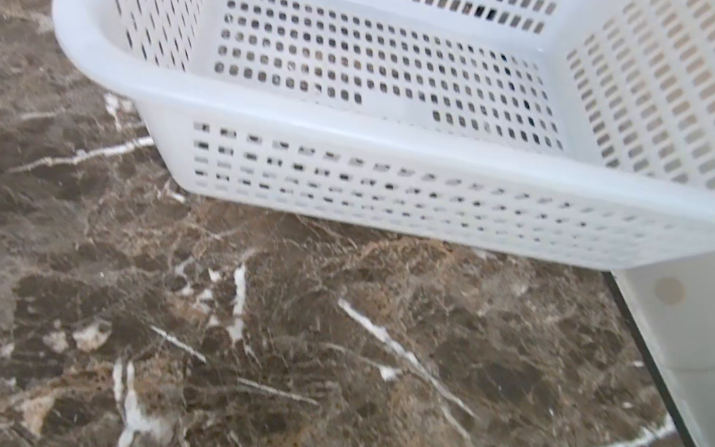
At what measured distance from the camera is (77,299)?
18.4 cm

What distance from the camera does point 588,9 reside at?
1.279 ft

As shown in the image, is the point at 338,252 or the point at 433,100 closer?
the point at 338,252

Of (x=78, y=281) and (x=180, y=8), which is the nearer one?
(x=78, y=281)

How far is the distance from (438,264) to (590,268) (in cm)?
9.7

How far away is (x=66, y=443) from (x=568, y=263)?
0.28 metres

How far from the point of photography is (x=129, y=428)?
16.8cm

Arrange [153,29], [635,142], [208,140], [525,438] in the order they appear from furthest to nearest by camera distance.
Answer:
[635,142], [525,438], [153,29], [208,140]

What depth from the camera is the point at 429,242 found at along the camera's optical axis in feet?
0.91

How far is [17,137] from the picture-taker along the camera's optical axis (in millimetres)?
210

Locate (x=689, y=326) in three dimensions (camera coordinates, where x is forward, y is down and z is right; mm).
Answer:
(342, 66, 214)

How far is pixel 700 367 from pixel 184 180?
34.4 cm

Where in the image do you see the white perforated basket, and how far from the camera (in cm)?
(320, 114), 14.8 cm

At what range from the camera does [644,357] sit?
301 mm

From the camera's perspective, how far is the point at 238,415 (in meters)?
0.19

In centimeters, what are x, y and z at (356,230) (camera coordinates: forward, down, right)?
(26.3, 0.4, -0.3)

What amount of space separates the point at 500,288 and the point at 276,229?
13.6 cm

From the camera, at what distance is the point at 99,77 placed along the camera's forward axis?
125mm
